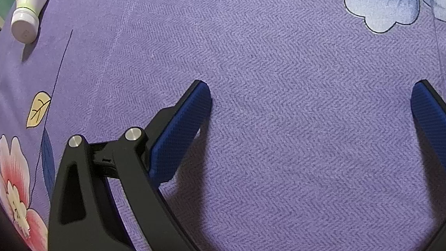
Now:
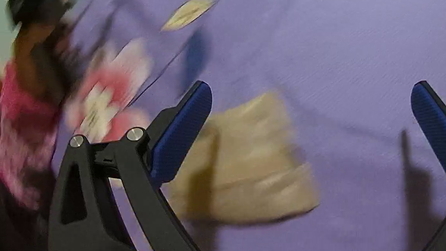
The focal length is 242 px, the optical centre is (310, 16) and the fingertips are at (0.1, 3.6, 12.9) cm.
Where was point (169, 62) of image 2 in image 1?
[36, 165]
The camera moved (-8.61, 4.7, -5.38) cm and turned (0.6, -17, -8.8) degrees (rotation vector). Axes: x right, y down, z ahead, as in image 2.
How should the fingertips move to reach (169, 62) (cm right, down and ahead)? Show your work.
In image 1: (36, 165)
Lens distortion: too large to triangulate
Depth by eye ≈ 17.0 cm
Right of the camera ≈ -11.4 cm
Down from the camera ≈ 3.7 cm
Offset = (right, down, depth) - fingertips = (-11.4, 3.7, 17.0) - (0.1, 3.6, 12.9) = (-11.5, 0.1, 4.1) cm
If I closed now, would that point be between the fingertips? no
